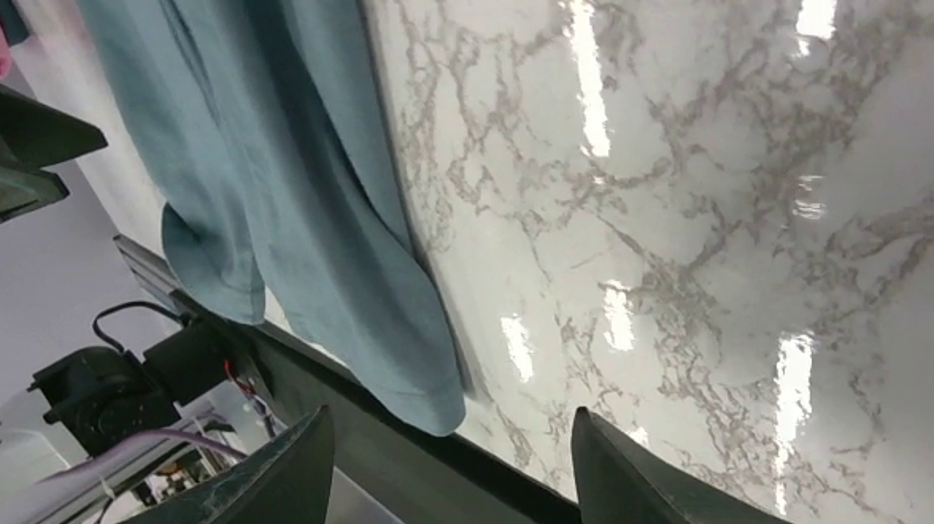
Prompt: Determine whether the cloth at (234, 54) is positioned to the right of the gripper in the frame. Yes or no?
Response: no

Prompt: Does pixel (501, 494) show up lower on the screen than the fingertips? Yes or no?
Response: yes

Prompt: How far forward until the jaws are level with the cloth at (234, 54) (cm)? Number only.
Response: 10.7

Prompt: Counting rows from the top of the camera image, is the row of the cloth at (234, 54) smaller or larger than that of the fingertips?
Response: smaller

